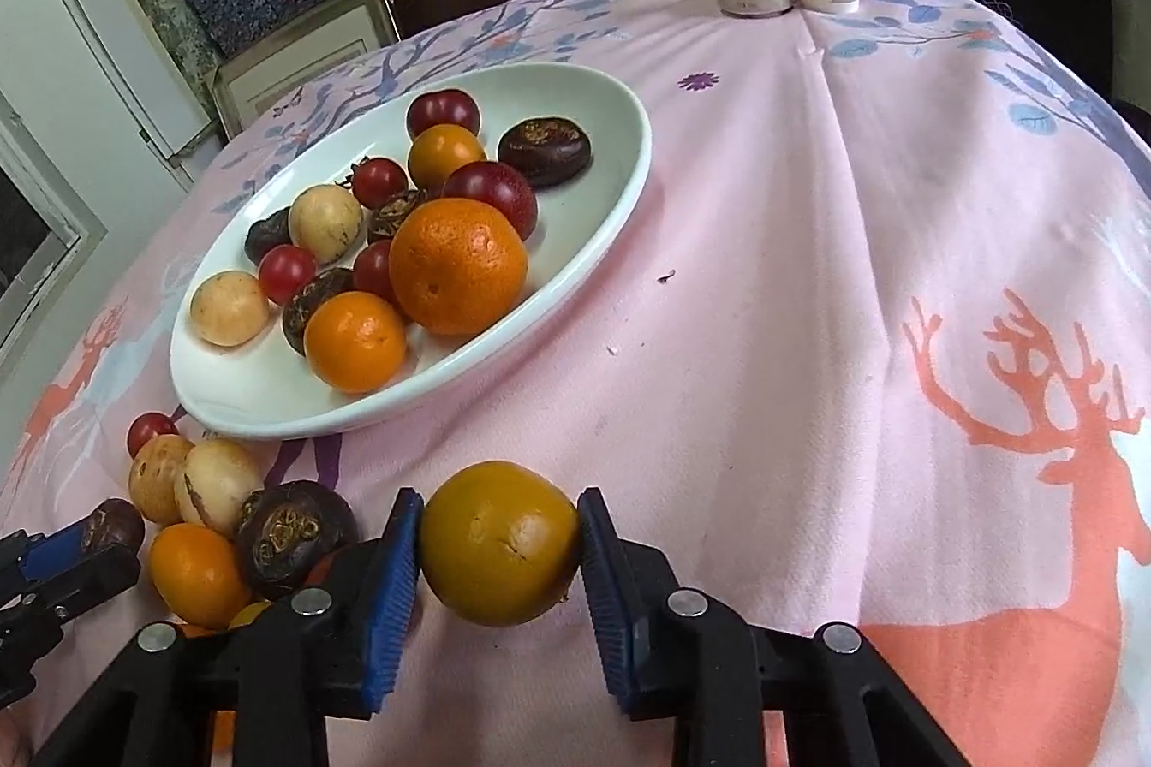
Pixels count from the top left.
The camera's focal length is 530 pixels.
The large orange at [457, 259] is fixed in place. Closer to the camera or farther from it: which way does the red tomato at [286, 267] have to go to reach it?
closer
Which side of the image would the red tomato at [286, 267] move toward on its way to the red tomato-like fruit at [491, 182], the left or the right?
right
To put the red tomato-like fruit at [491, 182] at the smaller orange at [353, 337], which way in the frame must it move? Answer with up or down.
down
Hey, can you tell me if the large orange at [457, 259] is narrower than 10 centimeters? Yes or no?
Yes
